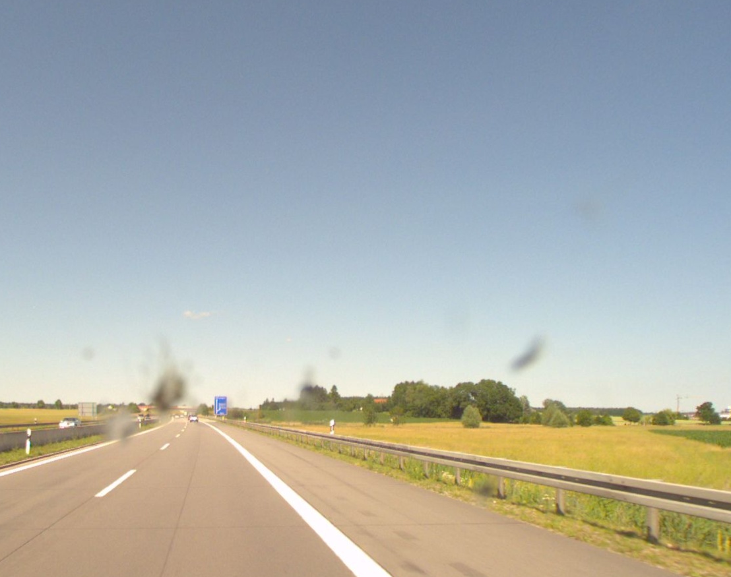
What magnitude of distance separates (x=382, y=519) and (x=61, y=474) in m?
10.5

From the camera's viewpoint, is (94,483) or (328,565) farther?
(94,483)

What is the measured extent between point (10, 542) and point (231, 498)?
484cm

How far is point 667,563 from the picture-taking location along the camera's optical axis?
6966 mm

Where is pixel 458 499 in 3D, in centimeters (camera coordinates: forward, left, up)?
(1136, -155, -362)

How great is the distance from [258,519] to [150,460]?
13018 mm

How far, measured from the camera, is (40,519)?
826 centimetres

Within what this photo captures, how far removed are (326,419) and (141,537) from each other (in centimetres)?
1890

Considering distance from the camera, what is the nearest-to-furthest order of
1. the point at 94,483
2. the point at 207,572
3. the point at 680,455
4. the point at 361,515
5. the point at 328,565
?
1. the point at 207,572
2. the point at 328,565
3. the point at 361,515
4. the point at 94,483
5. the point at 680,455

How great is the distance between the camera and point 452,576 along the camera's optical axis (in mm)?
5892

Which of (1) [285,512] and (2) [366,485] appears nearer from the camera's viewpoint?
(1) [285,512]

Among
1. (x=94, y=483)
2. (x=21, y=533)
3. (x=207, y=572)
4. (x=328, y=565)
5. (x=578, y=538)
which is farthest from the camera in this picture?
(x=94, y=483)

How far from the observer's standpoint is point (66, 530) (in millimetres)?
7479

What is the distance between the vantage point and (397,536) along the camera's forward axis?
7.73m

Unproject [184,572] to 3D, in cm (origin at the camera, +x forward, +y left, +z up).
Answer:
(552, 166, -263)

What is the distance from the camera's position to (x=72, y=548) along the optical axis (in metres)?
6.38

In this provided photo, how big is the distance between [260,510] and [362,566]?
384 cm

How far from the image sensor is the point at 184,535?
7350 millimetres

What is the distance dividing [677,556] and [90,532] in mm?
6611

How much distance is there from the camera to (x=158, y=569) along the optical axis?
5632mm

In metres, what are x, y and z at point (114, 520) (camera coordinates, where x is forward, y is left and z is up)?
(8.29, 3.55, -3.24)

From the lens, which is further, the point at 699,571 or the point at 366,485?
the point at 366,485

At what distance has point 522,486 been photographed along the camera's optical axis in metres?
12.2
